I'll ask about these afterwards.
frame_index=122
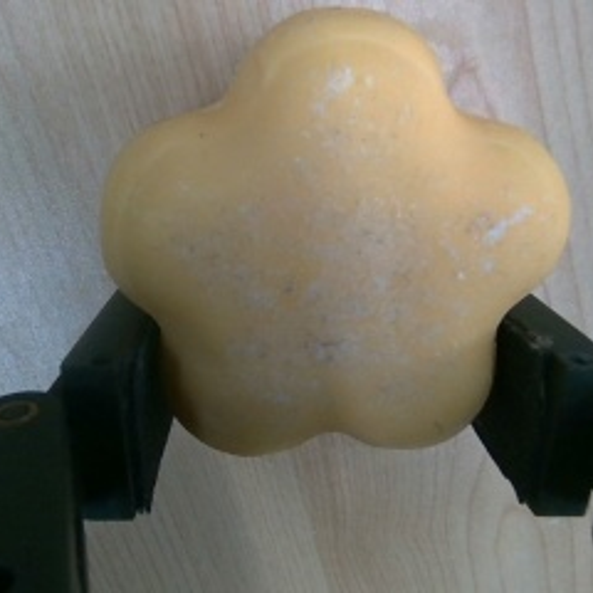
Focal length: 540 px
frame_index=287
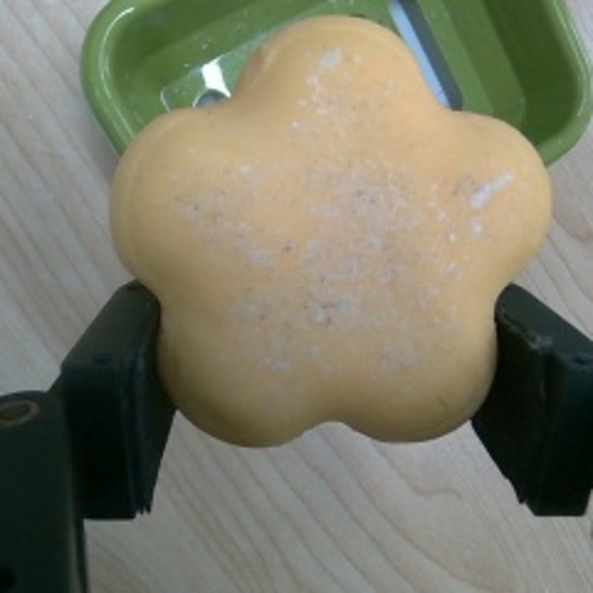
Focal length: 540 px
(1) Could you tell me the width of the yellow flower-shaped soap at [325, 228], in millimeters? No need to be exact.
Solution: 60 millimeters
